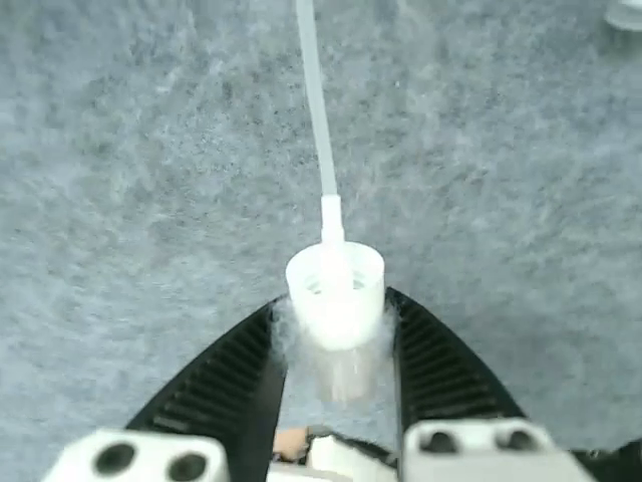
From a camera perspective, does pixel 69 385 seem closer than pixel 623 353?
No

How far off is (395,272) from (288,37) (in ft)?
0.285

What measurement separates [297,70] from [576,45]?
0.234 ft

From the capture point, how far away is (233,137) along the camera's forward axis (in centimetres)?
13.7

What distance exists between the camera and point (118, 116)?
0.447ft

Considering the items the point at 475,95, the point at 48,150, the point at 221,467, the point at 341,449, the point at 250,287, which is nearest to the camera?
the point at 221,467

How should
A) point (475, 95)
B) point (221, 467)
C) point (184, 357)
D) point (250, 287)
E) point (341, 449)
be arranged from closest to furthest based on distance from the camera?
point (221, 467)
point (475, 95)
point (250, 287)
point (184, 357)
point (341, 449)

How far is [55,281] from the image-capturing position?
0.181 metres

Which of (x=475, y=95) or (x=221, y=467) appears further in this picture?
(x=475, y=95)

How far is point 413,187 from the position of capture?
0.143m

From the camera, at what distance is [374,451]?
0.240 m

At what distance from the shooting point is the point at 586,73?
11.8 centimetres

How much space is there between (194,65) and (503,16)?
0.081m

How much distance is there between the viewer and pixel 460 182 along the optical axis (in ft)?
0.460

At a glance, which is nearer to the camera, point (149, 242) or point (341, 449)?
point (149, 242)

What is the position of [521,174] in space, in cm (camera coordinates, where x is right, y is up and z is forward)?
(6.0, 2.0, 13.7)

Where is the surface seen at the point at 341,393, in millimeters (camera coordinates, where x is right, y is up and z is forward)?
(5, -40, 119)

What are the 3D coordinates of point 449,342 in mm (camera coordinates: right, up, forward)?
(30, -24, 106)

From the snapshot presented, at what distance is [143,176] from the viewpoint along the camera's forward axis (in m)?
0.148

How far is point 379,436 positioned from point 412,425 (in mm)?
160

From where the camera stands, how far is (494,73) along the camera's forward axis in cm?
12.0

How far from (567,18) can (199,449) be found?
125 millimetres

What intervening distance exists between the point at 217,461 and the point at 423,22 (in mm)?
108
